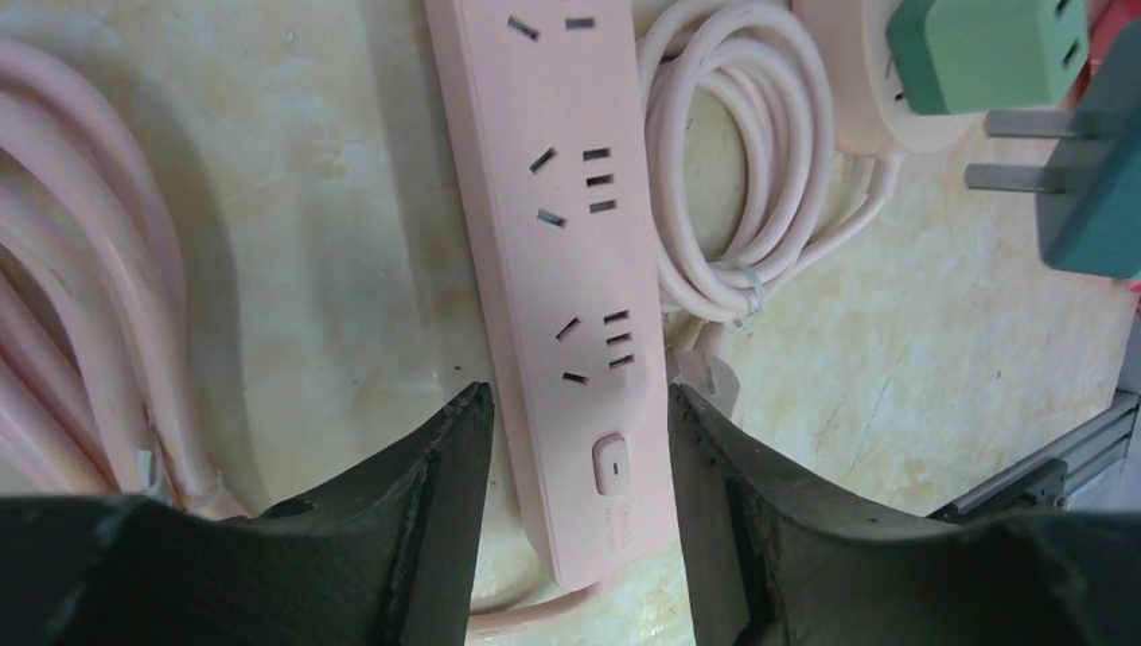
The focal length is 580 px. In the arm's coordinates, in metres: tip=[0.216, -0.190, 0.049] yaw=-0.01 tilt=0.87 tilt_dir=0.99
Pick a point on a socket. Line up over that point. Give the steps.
Socket: pixel (536, 66)
Where the gripper would land: (572, 395)
Offset right in the picture ≈ -0.013 m
Offset up in the picture ≈ 0.079 m
Picture right, in the arm's axes = (cos(yaw), sin(yaw)) = (cos(-0.01), sin(-0.01)) = (1.000, -0.010)
Picture up, in the arm's axes = (-sin(yaw), cos(yaw)) = (0.010, 1.000)
Move = offset right × picture right + offset up × picture up = -0.013 × (1.000, -0.010) + 0.079 × (0.010, 1.000) = (-0.012, 0.079) m
New position = tip + move = (0.216, -0.190) + (-0.012, 0.079) = (0.204, -0.111) m
Length of the move = √((-0.012)² + 0.079²) = 0.080 m
Lined up already (within 0.02 m)? 0.080 ≥ 0.02, so no
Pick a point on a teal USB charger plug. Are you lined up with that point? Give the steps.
Teal USB charger plug: pixel (988, 54)
Where the gripper would land: (572, 395)
Offset right in the picture ≈ 0.134 m
Offset up in the picture ≈ 0.097 m
Picture right, in the arm's axes = (cos(yaw), sin(yaw)) = (cos(-0.01), sin(-0.01)) = (1.000, -0.010)
Picture up, in the arm's axes = (-sin(yaw), cos(yaw)) = (0.010, 1.000)
Move = offset right × picture right + offset up × picture up = 0.134 × (1.000, -0.010) + 0.097 × (0.010, 1.000) = (0.135, 0.096) m
New position = tip + move = (0.216, -0.190) + (0.135, 0.096) = (0.351, -0.094) m
Length of the move = √(0.135² + 0.096²) = 0.166 m
Lined up (within 0.02 m)? 0.166 ≥ 0.02, so no
